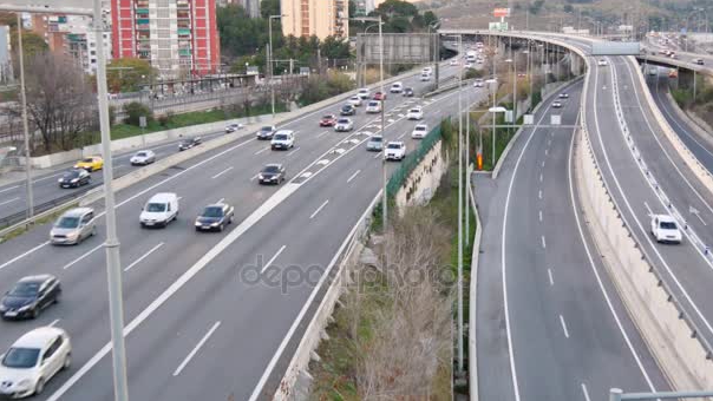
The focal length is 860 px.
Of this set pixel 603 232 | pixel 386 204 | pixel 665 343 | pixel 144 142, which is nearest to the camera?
pixel 665 343

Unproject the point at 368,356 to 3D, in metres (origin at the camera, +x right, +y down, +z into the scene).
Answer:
(0.29, 3.61, 19.83)

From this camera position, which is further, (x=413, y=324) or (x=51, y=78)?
(x=51, y=78)

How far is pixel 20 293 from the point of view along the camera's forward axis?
23875 mm

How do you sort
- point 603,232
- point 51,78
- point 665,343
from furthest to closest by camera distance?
point 51,78
point 603,232
point 665,343

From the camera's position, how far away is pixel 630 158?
58563 mm

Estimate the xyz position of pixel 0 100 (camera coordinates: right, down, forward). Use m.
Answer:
(-29.40, -8.24, 71.06)

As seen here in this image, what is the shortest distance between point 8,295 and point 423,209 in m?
19.2

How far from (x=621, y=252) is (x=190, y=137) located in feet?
158

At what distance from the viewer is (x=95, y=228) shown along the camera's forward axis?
108 ft

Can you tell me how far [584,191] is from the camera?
2157 inches

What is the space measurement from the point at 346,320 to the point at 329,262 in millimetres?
5296

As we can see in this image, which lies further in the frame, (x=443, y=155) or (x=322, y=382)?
(x=443, y=155)

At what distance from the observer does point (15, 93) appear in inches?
2429

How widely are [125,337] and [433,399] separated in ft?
27.7

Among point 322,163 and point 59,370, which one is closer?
point 59,370

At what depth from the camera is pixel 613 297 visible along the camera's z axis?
35.3 m

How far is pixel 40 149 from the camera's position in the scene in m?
58.4

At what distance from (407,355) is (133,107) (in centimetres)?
6031

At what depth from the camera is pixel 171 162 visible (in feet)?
151

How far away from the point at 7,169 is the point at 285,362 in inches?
1439

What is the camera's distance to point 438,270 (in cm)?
3203

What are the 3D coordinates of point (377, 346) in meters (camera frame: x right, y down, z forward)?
(0.48, 3.40, 20.06)
